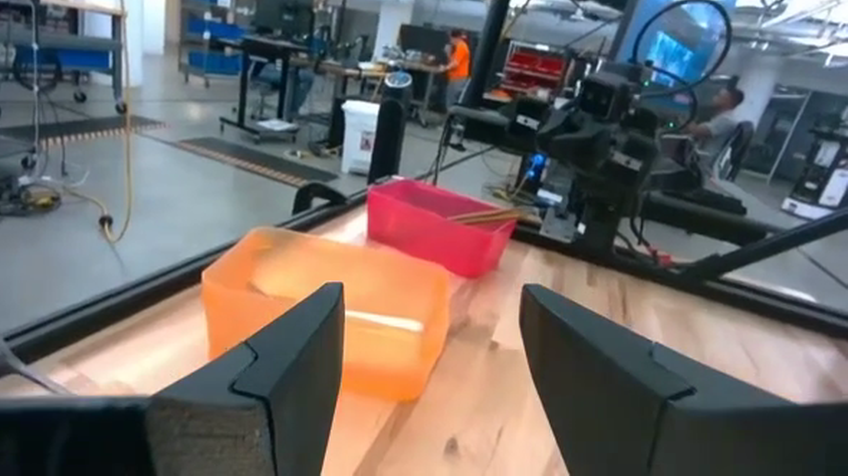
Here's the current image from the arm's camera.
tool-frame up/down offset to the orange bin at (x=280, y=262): down 13.3 cm
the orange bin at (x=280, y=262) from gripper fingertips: 35.5 cm
